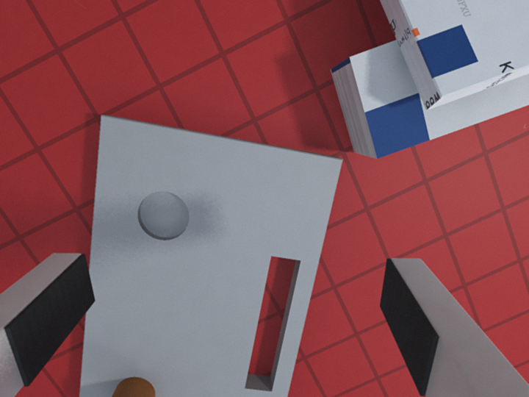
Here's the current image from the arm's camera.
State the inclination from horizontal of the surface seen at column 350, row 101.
Roughly 90°

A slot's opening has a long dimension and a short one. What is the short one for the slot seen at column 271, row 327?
Roughly 0.6 inches

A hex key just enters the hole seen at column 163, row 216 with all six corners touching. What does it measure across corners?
Roughly 0.9 inches

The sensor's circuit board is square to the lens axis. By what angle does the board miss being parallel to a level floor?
Roughly 13°

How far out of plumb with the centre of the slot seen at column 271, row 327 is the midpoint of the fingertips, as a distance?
Roughly 2.2 inches

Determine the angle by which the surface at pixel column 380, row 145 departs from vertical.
Roughly 90°

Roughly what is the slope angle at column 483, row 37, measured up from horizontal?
Roughly 19°

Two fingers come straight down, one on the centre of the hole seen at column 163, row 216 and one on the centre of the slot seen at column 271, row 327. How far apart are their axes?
Roughly 3.0 inches

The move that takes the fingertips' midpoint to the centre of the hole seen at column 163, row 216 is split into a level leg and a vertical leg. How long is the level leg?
Roughly 1.3 inches

